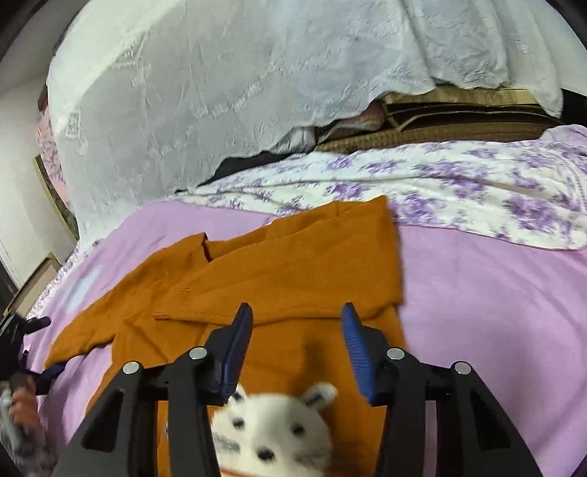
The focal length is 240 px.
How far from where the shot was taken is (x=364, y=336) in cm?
8.8

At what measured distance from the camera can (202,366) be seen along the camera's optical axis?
69 mm

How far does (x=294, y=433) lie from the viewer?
9.2cm

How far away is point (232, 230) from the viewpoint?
1.162 feet

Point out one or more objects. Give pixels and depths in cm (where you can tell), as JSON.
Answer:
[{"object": "lilac bedsheet", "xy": [487, 303], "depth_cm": 12.6}, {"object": "orange knit sweater", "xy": [296, 265], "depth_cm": 22.5}, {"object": "floral purple-and-white sheet", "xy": [468, 180], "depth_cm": 21.3}, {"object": "white lace cover", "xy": [220, 85]}]

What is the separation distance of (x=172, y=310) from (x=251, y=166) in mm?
485

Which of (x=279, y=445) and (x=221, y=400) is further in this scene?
(x=279, y=445)

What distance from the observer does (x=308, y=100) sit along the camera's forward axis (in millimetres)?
463

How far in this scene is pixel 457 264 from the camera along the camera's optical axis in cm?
16.5

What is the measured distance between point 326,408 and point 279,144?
0.56 metres

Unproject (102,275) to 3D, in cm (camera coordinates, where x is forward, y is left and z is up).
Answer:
(40.4, 43.8, -7.9)

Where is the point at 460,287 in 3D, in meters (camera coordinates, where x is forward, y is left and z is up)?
(0.147, -0.131, -0.037)

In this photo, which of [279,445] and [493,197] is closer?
[279,445]

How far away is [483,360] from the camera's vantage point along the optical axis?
97 mm

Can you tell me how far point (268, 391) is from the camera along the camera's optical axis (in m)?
0.13

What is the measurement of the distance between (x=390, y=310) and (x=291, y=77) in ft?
1.67

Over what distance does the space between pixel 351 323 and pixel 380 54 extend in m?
0.50

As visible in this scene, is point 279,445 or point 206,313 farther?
point 206,313
